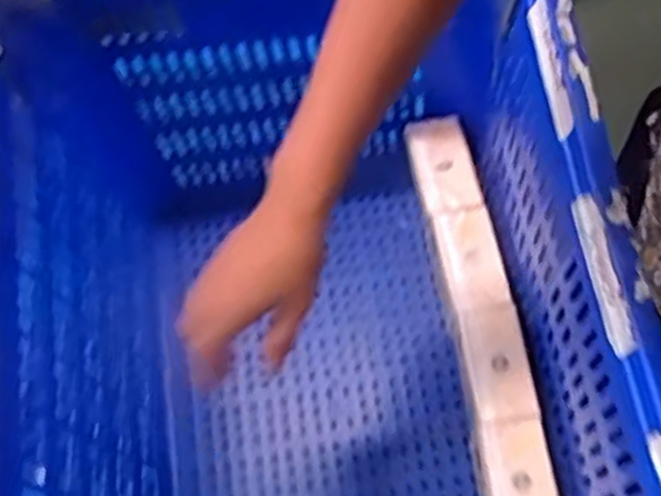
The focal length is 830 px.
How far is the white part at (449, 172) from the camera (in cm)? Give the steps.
Edge pixels: (428, 119), (455, 212)
True span: about 10.9 cm
Span in pixels = sqrt((455 - 428)^2 + (212 - 119)^2) = 97 px
Depth = focal length * true span / span in pixels = 830 * 10.9 / 97 = 93.3 cm
